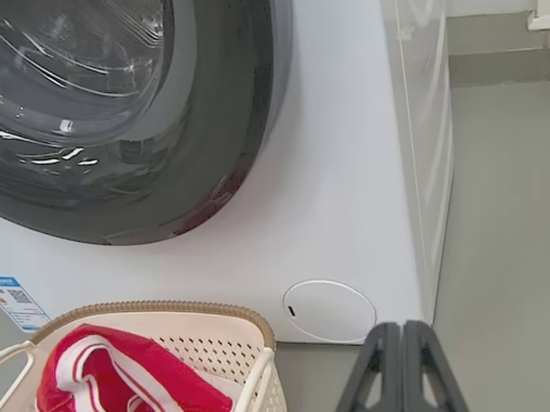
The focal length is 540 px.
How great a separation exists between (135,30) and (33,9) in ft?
0.306

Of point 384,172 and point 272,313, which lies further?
point 272,313

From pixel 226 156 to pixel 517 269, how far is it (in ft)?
1.397

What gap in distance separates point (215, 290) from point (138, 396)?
0.165 m

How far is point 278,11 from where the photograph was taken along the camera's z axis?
0.367m

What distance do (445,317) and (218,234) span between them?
285mm

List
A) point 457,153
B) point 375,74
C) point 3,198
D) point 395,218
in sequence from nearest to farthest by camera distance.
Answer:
point 375,74 → point 395,218 → point 3,198 → point 457,153

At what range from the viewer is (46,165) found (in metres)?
0.533

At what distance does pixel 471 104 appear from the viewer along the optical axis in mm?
1042

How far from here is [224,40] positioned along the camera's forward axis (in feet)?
1.236

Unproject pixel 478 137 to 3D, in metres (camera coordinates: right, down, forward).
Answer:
(0.364, -0.126, 0.938)

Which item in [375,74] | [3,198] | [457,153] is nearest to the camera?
[375,74]

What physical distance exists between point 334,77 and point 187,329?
31.7 cm

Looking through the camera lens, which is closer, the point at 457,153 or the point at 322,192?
the point at 322,192

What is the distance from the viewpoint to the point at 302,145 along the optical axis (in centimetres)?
46.1

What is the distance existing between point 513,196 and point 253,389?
20.97 inches

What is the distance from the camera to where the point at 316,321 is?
59.4 cm

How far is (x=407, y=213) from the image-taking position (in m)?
0.468

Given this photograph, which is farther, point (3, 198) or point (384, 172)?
point (3, 198)

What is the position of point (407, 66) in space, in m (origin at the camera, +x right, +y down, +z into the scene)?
(0.108, -0.116, 0.445)

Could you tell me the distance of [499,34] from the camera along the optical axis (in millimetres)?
1099

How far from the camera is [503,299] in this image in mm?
614

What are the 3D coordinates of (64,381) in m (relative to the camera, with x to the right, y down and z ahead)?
(-0.160, 0.135, 0.434)
